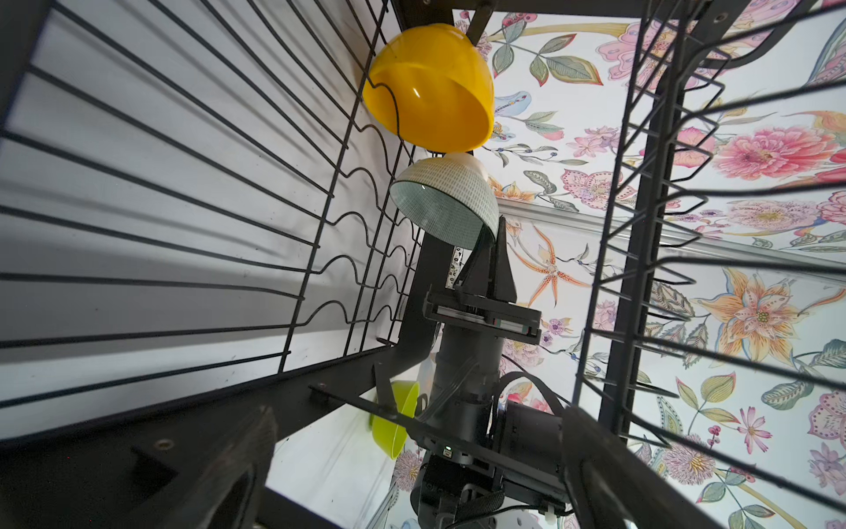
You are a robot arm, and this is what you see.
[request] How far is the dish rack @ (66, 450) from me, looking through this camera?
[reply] about 104 millimeters
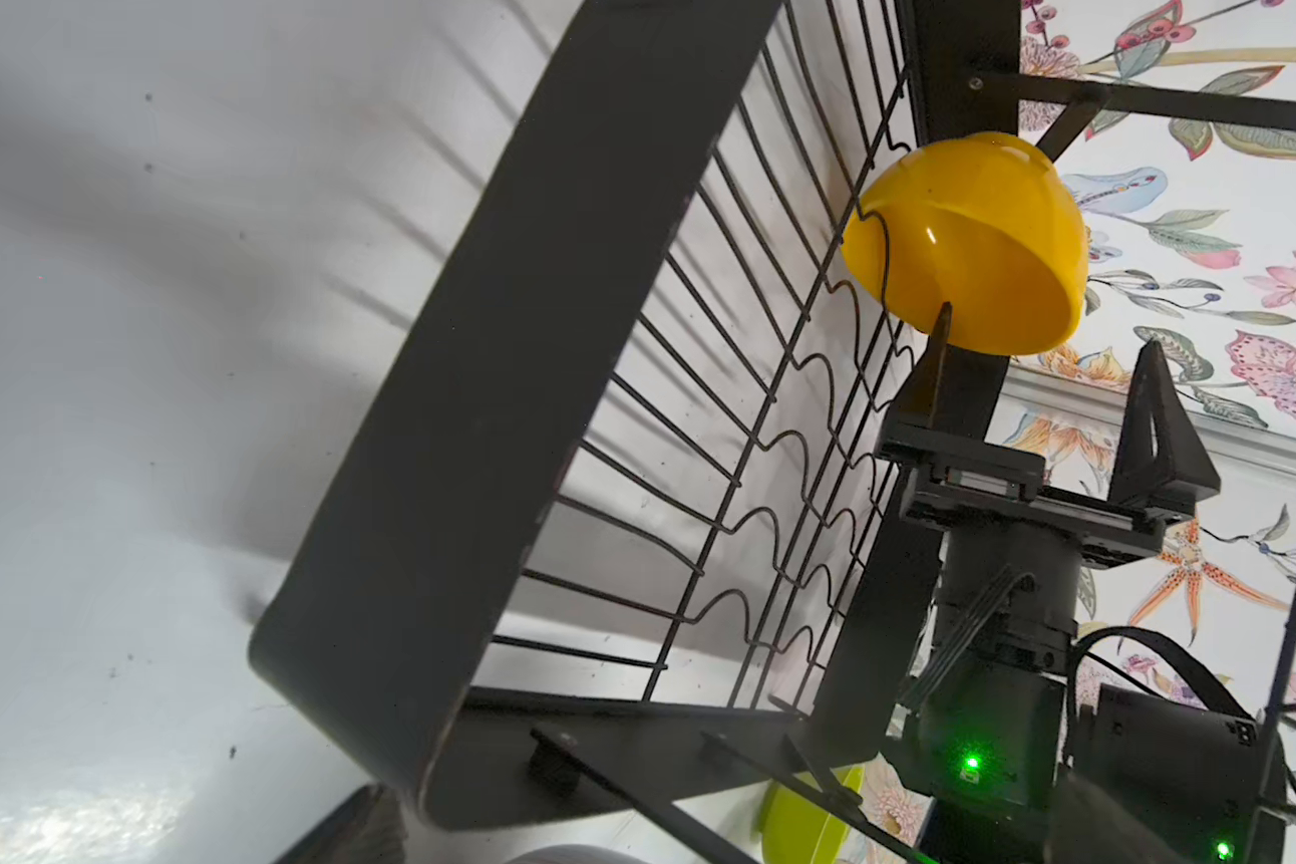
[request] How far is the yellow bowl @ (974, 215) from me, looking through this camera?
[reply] about 249 millimeters
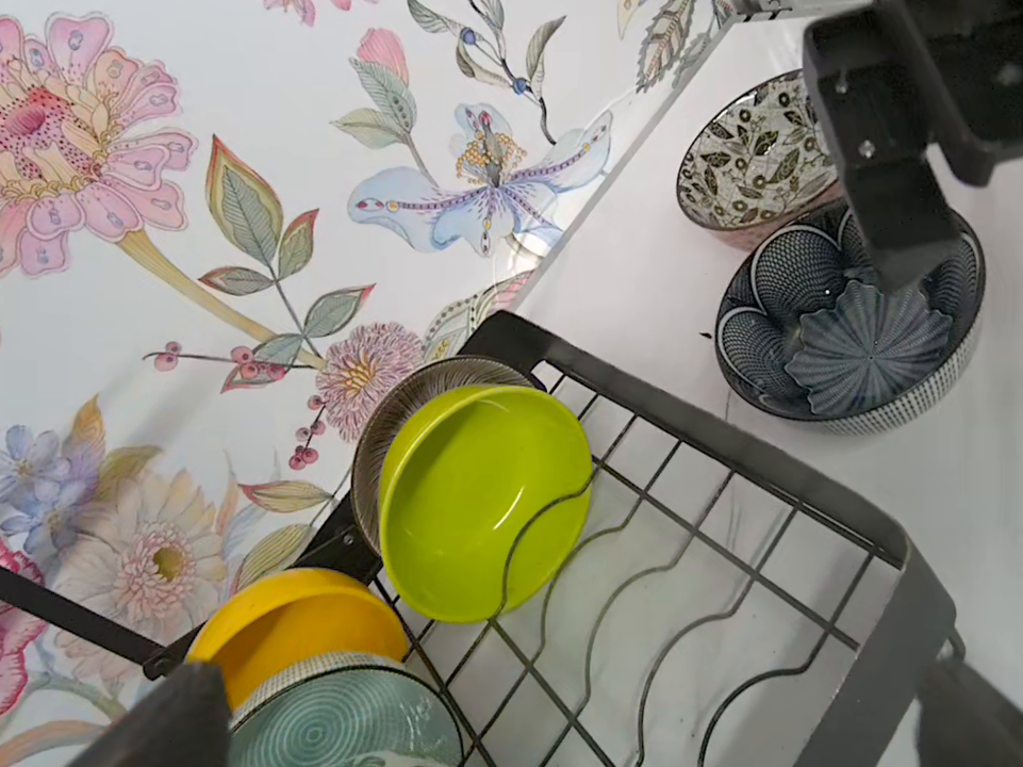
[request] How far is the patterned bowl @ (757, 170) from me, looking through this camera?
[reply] about 455 millimeters
